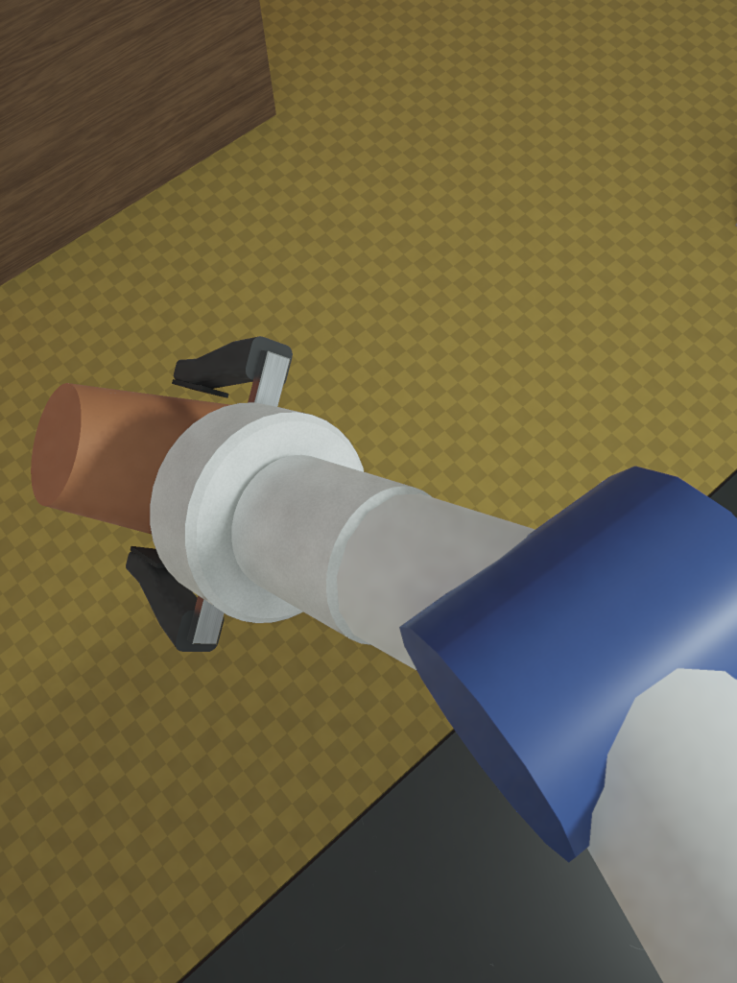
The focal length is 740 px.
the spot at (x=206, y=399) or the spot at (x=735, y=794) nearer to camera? The spot at (x=735, y=794).
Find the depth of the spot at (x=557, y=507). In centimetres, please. 159.8cm.
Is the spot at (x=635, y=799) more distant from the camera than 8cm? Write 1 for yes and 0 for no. 1
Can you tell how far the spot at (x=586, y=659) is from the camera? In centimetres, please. 14.9cm.
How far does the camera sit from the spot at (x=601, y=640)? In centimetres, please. 15.1cm.
